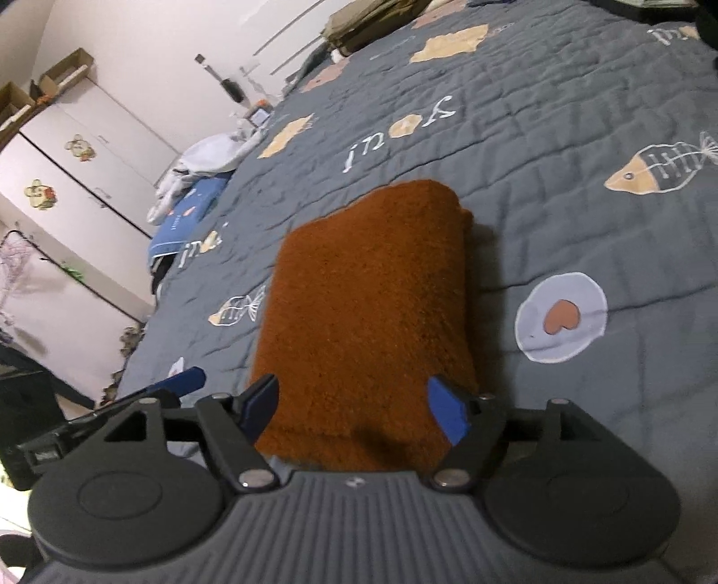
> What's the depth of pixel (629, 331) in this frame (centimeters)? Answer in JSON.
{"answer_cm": 14.8}
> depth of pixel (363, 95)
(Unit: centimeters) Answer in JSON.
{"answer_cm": 67.8}
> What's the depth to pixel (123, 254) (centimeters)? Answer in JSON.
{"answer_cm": 173.7}
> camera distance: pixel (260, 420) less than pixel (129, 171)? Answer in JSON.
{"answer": true}
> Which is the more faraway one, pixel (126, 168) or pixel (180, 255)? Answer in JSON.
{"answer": "pixel (126, 168)"}
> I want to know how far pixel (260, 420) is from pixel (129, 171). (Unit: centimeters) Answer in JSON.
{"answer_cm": 247.7}
